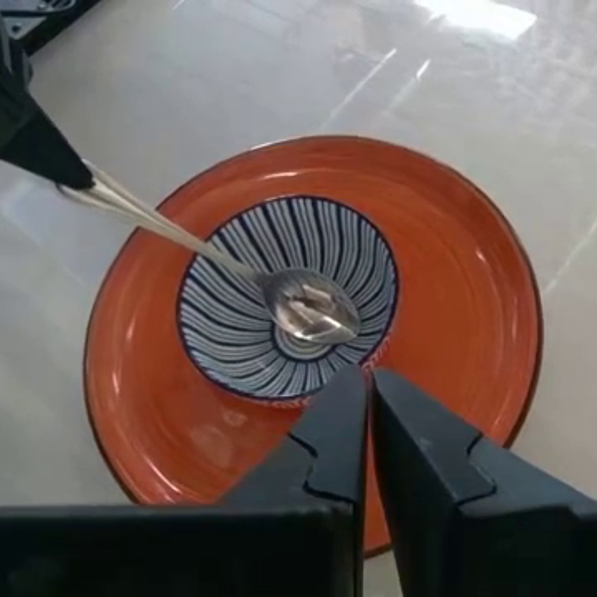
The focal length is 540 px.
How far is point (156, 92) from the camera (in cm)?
49.1
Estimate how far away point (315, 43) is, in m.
0.479
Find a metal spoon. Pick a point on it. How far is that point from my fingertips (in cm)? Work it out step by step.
Where the fingertips would meet: pixel (380, 391), depth ≈ 10.9 cm
Metal spoon: pixel (310, 307), depth ≈ 32.5 cm
Ahead = object depth - fingertip depth = 32.5 - 10.9 = 21.6 cm
Right of the fingertips ≈ -2.1 cm
Down from the fingertips ≈ -1.4 cm
Total distance = √(ahead² + right² + down²) = √(21.6² + (-2.1)² + (-1.4)²) = 21.7 cm
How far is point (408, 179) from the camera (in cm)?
35.9
